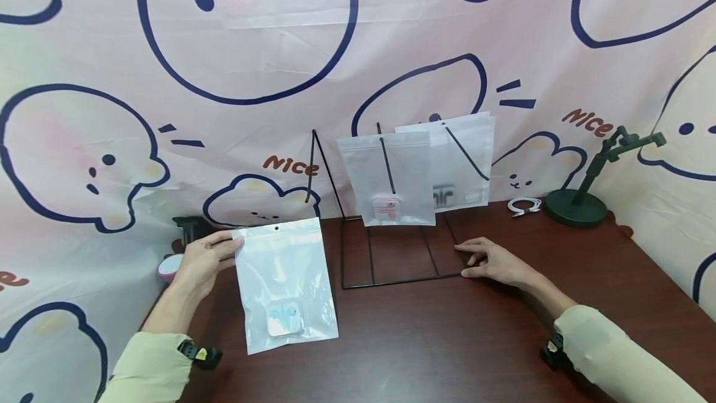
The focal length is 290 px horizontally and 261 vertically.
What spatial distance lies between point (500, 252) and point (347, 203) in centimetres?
36.5

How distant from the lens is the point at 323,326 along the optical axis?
51.0 centimetres

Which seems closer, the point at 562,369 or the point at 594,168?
the point at 562,369

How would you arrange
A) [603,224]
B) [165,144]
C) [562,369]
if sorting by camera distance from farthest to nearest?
[603,224], [165,144], [562,369]

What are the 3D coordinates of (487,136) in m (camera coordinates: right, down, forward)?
(0.227, -0.128, 0.504)

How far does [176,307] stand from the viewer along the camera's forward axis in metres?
0.431

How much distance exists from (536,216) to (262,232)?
599 millimetres

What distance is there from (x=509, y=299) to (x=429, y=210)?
235 mm

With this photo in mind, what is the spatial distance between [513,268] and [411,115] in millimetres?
357

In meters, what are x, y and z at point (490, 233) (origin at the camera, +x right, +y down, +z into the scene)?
(0.298, 0.080, 0.641)

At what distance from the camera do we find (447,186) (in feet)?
1.920

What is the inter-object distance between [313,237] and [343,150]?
7.27 inches

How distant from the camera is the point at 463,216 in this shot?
695mm

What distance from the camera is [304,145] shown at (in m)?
0.557

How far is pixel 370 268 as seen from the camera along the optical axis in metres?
0.610

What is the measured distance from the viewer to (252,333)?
513 mm

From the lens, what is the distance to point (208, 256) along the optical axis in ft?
1.596

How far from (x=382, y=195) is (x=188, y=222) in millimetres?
425

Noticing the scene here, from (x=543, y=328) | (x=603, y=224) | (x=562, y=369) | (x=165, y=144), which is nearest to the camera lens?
(x=562, y=369)

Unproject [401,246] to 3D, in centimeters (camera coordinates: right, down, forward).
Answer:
(9.8, 11.1, 64.7)

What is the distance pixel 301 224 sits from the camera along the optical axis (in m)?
0.548

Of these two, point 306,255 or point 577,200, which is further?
point 577,200

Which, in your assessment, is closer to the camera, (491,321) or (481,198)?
(491,321)
